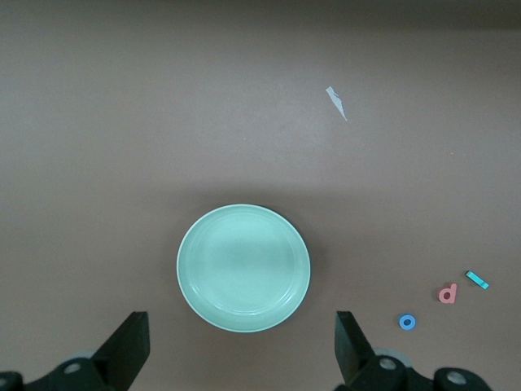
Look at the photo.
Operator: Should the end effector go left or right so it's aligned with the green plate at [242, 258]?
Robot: left
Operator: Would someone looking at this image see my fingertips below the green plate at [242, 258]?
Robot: yes
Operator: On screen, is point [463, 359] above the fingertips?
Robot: no
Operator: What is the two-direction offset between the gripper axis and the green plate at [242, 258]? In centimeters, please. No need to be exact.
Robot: 2 to the left / 6 down
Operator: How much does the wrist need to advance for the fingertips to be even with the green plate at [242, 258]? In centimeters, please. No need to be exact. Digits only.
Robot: 32
